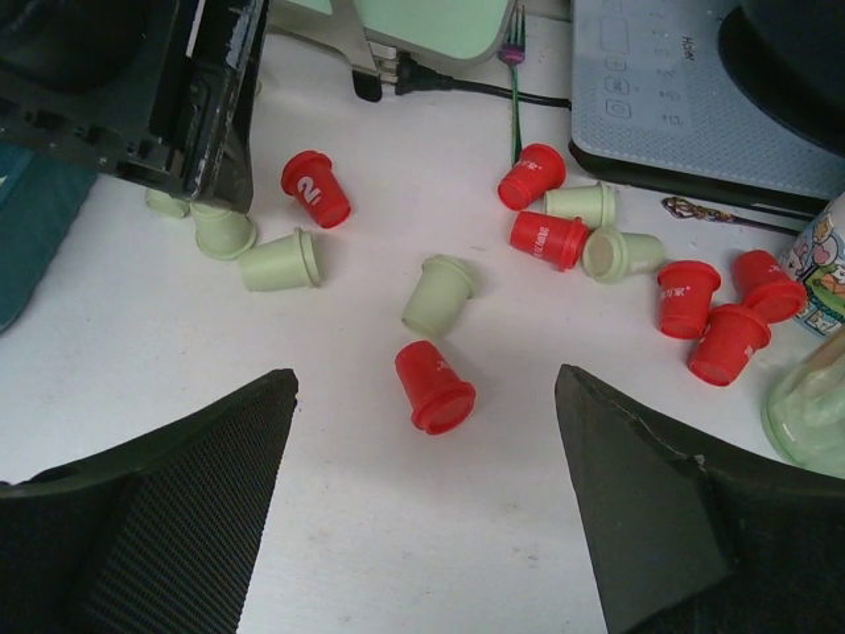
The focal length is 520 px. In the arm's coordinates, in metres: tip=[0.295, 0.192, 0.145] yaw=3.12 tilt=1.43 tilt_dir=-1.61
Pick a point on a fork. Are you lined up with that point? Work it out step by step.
Fork: pixel (515, 42)
Going straight down, the gripper lands at: (399, 496)
Offset right in the picture ≈ 0.092 m
Offset up in the picture ≈ 0.380 m
Picture right, in the arm's axes = (cos(yaw), sin(yaw)) = (cos(3.12), sin(3.12)) = (-1.000, 0.022)
Picture up, in the arm's axes = (-sin(yaw), cos(yaw)) = (-0.022, -1.000)
Move = offset right × picture right + offset up × picture up = 0.092 × (-1.000, 0.022) + 0.380 × (-0.022, -1.000) = (-0.100, -0.378) m
Target = tip + move = (0.295, 0.192) + (-0.100, -0.378) = (0.195, -0.186) m
Distance to move = √((-0.100)² + (-0.378)²) = 0.391 m
Lined up (within 0.02 m)? 0.391 ≥ 0.02, so no
